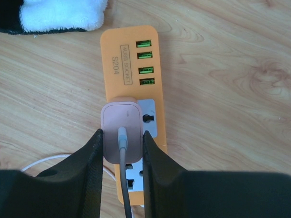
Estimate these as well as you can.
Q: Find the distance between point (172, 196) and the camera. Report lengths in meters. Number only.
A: 0.043
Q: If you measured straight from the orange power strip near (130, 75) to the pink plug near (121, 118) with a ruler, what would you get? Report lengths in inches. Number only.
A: 2.0
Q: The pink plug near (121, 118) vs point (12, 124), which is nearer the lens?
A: pink plug near (121, 118)
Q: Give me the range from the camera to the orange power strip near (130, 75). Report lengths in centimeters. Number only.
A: 17.2
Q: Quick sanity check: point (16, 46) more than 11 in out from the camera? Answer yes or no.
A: No.
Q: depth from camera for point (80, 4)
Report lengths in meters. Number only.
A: 0.174
